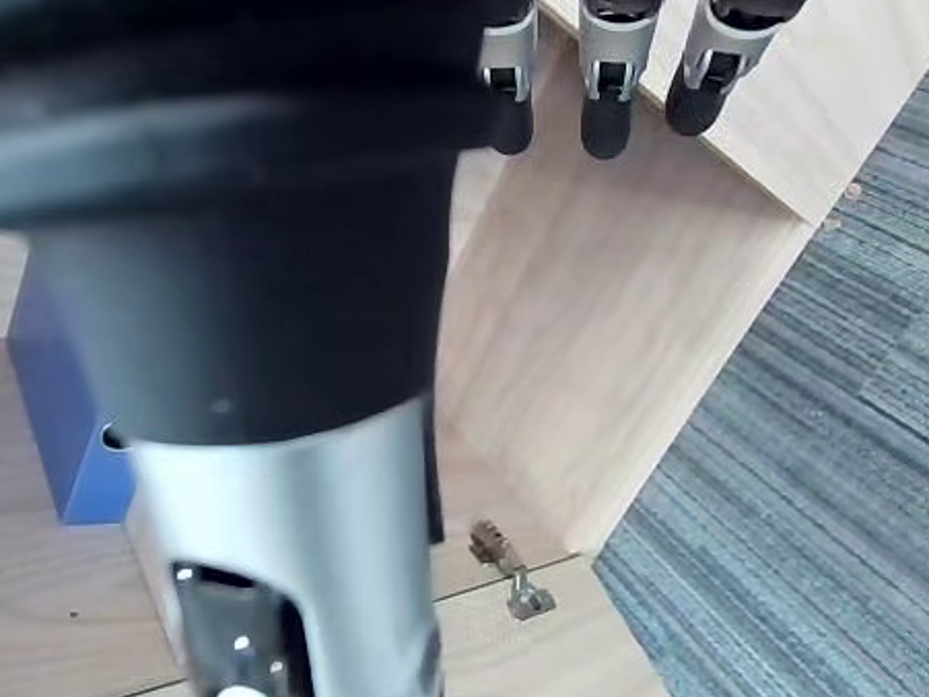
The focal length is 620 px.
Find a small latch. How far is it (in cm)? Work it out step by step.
Position in the image: (528, 601)
Edge pixels: (472, 528), (538, 613)
Size in pixels = sqrt((538 - 472)^2 + (613 - 528)^2) = 108 px
True size ≈ 9.5 cm
Distance from the camera = focal length * true size / size in pixels = 620 * 9.5 / 108 = 54.5 cm
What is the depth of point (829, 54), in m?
0.443
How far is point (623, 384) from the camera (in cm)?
65.1
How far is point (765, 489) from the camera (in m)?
0.612
